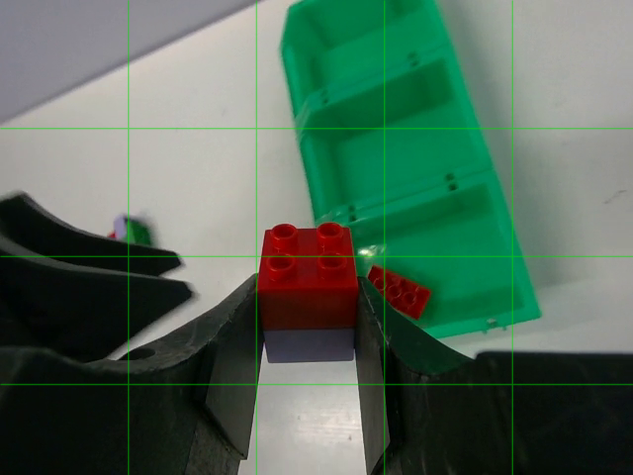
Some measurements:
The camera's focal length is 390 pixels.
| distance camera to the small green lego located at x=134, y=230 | 52.1 cm |
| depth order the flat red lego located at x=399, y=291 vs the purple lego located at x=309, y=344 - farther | the flat red lego |
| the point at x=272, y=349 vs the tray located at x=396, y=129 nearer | the point at x=272, y=349 |
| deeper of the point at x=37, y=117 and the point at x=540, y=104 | the point at x=37, y=117 |
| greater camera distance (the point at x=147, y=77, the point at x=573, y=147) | the point at x=147, y=77 |
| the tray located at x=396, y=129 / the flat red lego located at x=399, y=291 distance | 17.3 cm |
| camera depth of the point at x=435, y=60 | 33.2 cm |
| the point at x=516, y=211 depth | 36.5 cm |
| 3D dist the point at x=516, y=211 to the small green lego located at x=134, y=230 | 46.6 cm |
